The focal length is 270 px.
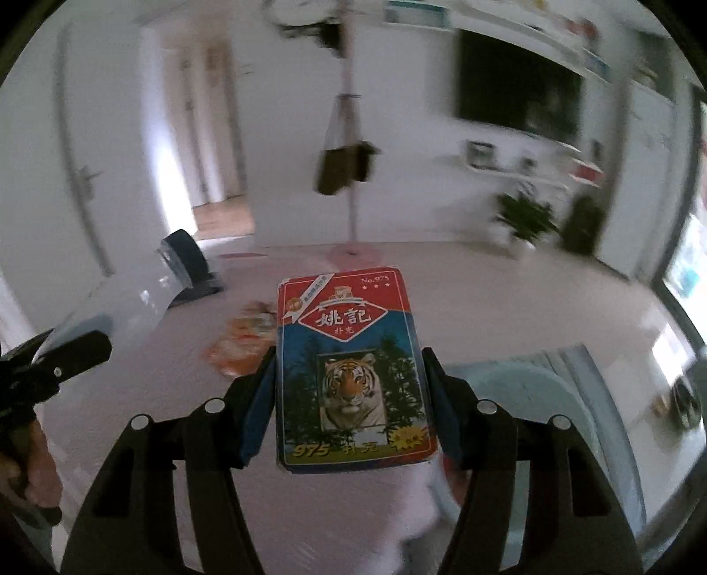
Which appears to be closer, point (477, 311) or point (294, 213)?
point (477, 311)

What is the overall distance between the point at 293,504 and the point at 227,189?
3.491 metres

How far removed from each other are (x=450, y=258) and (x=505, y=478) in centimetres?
181.3

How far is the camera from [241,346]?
30.2cm

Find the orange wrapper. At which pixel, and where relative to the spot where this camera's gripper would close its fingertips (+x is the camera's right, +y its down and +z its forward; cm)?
(243, 345), offset (-13.2, 3.2, 17.3)

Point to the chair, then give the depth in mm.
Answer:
[553,389], 315 mm

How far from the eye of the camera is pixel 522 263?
1678 mm

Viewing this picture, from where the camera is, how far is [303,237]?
6.188ft

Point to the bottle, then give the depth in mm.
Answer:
[133,301], 378 mm

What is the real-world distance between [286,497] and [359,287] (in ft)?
0.622

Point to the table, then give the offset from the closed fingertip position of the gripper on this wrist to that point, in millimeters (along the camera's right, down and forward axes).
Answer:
(324, 516), offset (-24, 146, 31)

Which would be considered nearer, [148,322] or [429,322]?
[148,322]

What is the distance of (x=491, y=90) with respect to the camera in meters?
1.180

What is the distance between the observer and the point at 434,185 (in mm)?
1648

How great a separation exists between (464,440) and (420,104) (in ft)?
5.683

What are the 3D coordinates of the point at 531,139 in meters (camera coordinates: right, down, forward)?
(1.252, -1.042, 1.392)

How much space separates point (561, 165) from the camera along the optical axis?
1.466 m

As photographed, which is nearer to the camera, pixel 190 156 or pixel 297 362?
pixel 297 362

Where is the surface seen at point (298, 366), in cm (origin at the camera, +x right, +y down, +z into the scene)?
(-2.1, 3.0, 10.1)

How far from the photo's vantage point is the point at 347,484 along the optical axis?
183mm

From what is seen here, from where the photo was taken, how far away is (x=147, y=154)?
135.8cm
